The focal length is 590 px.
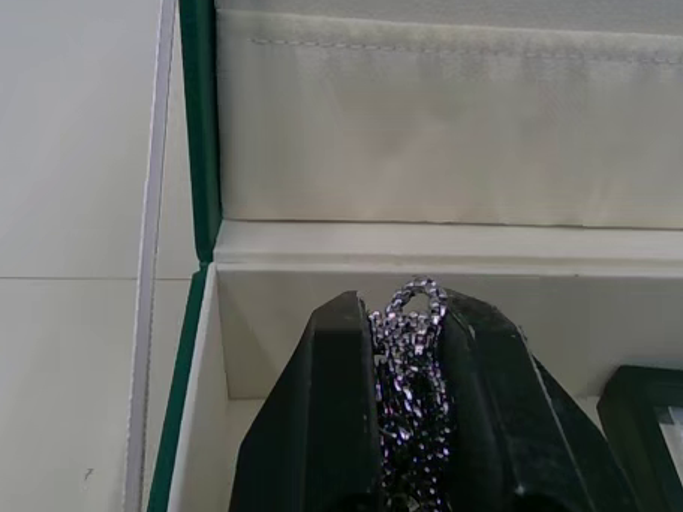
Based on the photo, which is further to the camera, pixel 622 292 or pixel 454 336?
pixel 622 292

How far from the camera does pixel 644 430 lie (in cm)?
16.4

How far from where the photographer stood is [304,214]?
164 mm

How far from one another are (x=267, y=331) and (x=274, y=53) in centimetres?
7.0

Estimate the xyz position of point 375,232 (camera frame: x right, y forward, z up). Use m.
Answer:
(0.009, 0.164, 0.006)

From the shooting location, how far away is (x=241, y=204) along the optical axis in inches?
6.33

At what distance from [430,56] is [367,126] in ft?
0.077

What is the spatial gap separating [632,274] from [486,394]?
4.18 inches

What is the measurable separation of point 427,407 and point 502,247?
9.3 cm

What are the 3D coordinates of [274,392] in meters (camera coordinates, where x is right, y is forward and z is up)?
(-0.008, 0.071, -0.016)

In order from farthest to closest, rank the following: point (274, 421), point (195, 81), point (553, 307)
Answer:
point (553, 307) → point (195, 81) → point (274, 421)

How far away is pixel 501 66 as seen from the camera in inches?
5.86

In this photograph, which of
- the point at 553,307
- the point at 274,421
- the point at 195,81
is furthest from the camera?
the point at 553,307

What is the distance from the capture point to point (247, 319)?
0.502ft

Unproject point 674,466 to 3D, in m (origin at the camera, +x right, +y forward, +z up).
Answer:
(0.090, 0.158, -0.057)

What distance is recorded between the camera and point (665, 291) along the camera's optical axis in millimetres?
156

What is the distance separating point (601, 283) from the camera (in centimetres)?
15.3

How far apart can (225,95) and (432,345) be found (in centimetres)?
9.3

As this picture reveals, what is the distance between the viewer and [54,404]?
0.620 ft

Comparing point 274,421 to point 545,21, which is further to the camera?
point 545,21

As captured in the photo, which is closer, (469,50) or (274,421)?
(274,421)

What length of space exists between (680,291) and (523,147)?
0.187 feet

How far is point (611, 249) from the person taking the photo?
0.162m
